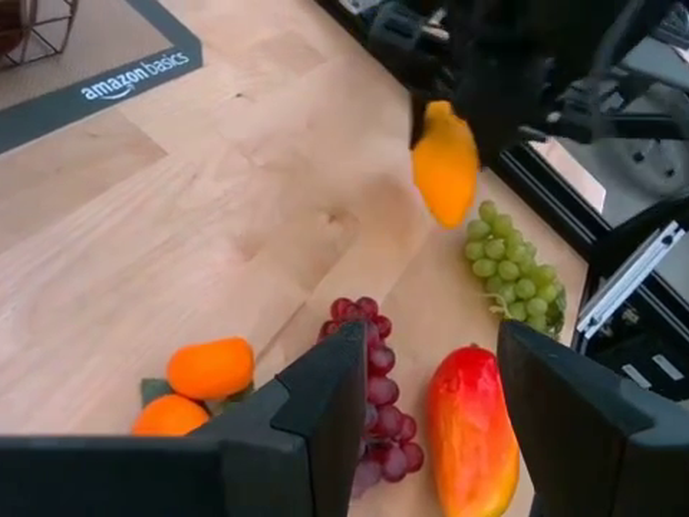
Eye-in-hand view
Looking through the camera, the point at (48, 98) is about 32 cm away.
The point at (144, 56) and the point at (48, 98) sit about 8 cm from each other.
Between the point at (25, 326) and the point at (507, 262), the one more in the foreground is the point at (25, 326).
